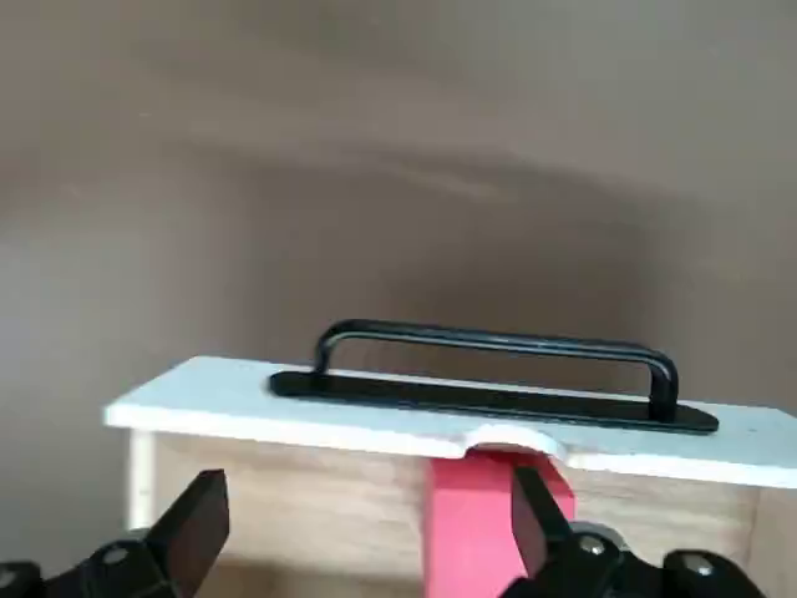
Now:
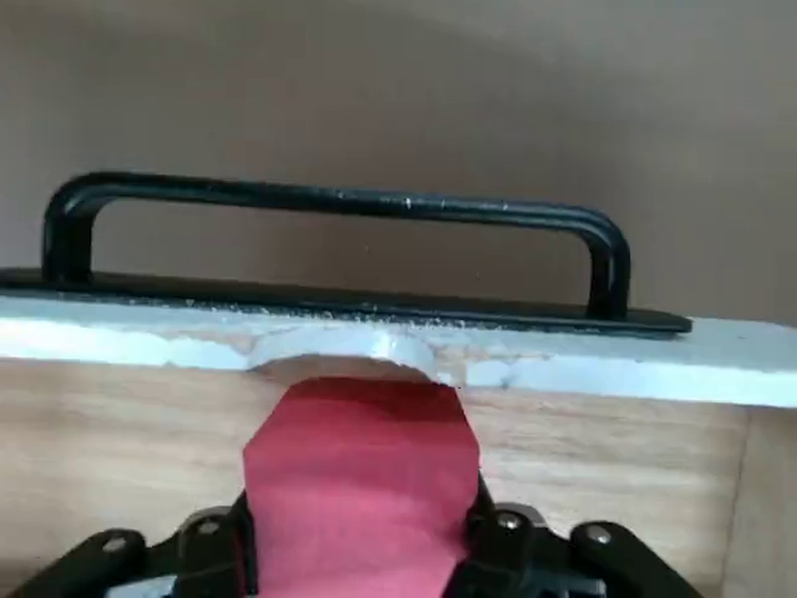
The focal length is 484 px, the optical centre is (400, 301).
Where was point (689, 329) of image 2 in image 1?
[717, 427]
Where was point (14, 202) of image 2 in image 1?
[196, 285]
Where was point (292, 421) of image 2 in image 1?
[470, 482]
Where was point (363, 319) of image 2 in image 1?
[513, 419]
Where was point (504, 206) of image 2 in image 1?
[600, 347]
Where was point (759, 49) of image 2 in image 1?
[776, 176]
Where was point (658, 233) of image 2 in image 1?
[693, 316]
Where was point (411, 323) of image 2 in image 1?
[542, 422]
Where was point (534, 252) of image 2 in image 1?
[593, 329]
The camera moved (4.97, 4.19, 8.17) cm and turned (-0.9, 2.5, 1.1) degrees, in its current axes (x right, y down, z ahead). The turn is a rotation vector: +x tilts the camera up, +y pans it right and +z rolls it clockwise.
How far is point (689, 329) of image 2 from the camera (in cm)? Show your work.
Match in image 1: (717, 427)
Lens distortion: small
Corrected for the turn = (717, 427) rotated by (0.9, -2.5, -1.1) degrees = (689, 410)
Disparity in y = 410 - 329 = 81 px
Pixels from centre = 410 - 301 = 109 px
Depth = (focal length × move down - pixels from centre × move ahead) / disparity = (484 × 4.19 - 109 × 8.17) / 81 = (2027.96 - 890.53) / 81 = 1137.43 / 81 = 14.0 cm
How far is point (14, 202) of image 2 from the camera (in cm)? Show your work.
Match in image 1: (196, 285)
Lens distortion: small
Corrected for the turn = (196, 285) rotated by (0.9, -2.5, -1.1) degrees = (170, 281)
Disparity in x = 170 - 14 = 156 px
Pixels from centre = 170 - 400 = -230 px
Depth = (focal length × move right - pixels from centre × move ahead) / disparity = (484 × 4.97 - (-230) × 8.17) / 156 = (2405.48 - (-1879.1)) / 156 = 4284.58 / 156 = 27.5 cm
